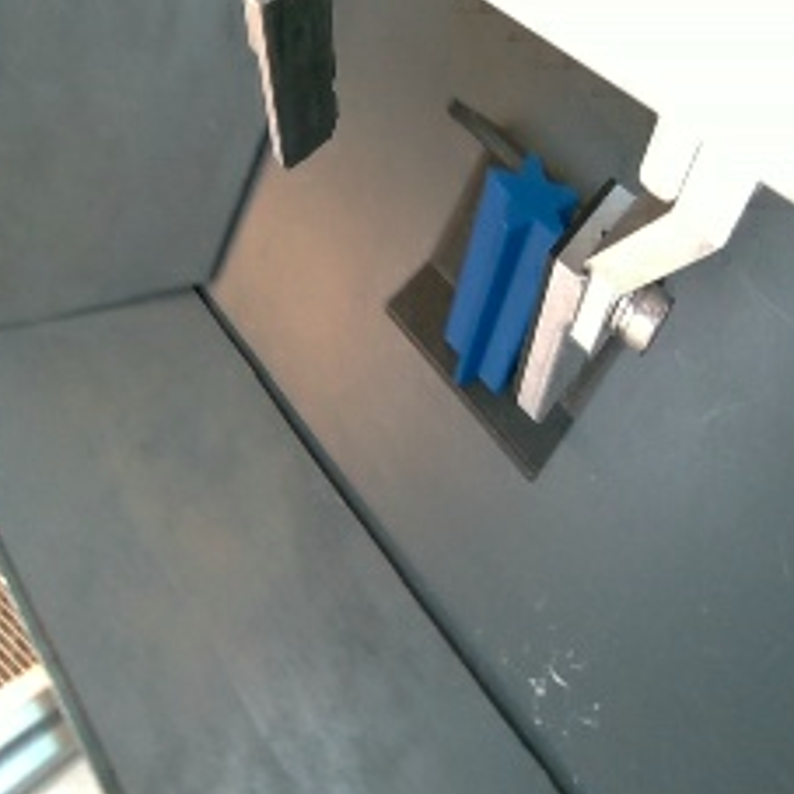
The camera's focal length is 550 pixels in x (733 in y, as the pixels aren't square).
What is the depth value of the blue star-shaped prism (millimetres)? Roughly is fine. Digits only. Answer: 245
